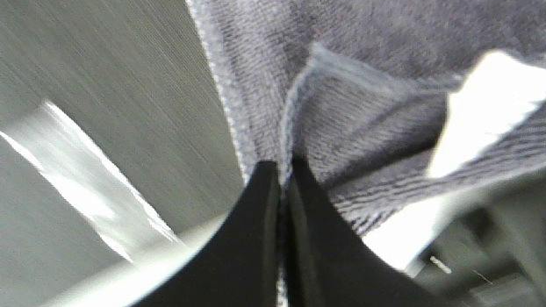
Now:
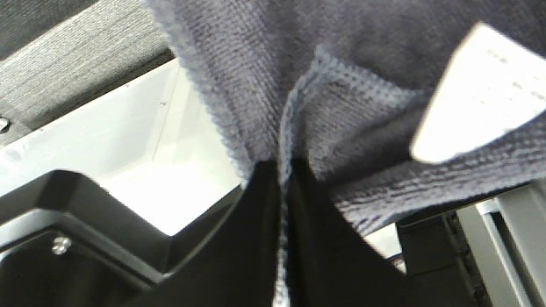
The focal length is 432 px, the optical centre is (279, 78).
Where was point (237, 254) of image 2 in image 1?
on the gripper
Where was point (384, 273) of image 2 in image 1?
on the gripper
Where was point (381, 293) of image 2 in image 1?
on the gripper
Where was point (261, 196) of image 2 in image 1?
on the gripper
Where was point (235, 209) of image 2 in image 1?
on the gripper
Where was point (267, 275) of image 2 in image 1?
on the gripper
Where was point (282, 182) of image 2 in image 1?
on the gripper
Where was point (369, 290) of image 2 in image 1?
on the gripper
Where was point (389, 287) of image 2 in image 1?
on the gripper
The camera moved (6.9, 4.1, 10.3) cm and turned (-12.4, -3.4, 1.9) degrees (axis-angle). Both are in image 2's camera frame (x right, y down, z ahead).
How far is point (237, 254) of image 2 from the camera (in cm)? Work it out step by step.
Match in image 1: it moves with the camera, so can't triangulate
Depth by eye ≈ 7.4 cm
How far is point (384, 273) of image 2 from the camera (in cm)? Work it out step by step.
Match in image 1: it moves with the camera, so can't triangulate
Depth by eye ≈ 6.8 cm
